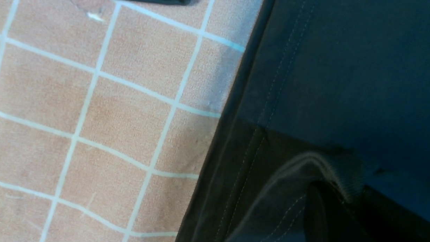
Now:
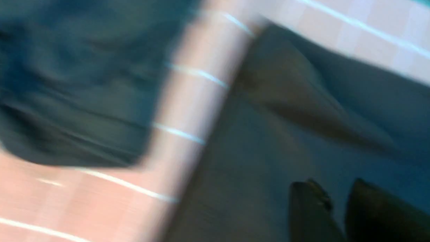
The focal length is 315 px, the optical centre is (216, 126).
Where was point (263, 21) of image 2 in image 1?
out of view
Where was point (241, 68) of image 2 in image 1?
out of view
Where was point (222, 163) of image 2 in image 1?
[295, 12]
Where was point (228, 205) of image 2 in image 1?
[297, 63]
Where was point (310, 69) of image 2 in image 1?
out of view
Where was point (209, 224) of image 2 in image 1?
[274, 82]
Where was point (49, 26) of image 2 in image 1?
out of view
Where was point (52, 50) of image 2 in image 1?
out of view
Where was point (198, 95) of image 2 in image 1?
out of view
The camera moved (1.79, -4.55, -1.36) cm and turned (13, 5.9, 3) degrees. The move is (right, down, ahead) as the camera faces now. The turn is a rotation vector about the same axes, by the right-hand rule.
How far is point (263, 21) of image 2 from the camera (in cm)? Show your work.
In image 1: out of view, so can't triangulate
Depth: about 19.8 cm
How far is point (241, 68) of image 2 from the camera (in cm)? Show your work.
In image 1: out of view, so can't triangulate
Depth: about 19.6 cm
